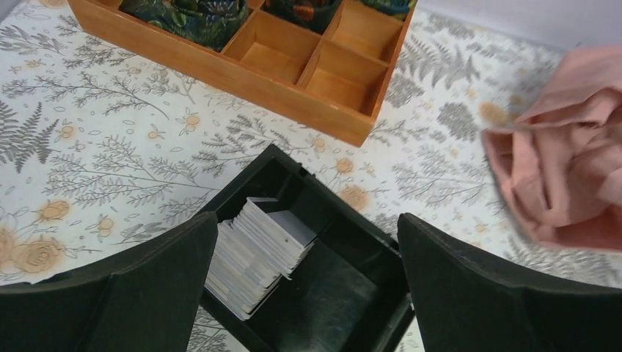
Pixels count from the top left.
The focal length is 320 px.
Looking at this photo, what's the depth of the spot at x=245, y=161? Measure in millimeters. Roughly 325 millimeters.
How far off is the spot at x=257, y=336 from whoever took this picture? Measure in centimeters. Roughly 19.1 centimeters.
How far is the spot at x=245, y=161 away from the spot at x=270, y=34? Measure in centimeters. Roughly 16.4 centimeters.
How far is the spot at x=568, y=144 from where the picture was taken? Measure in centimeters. Roughly 38.4 centimeters.
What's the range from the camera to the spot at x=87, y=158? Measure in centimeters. Roughly 29.5 centimeters.
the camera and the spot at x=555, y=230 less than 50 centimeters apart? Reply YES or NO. YES.
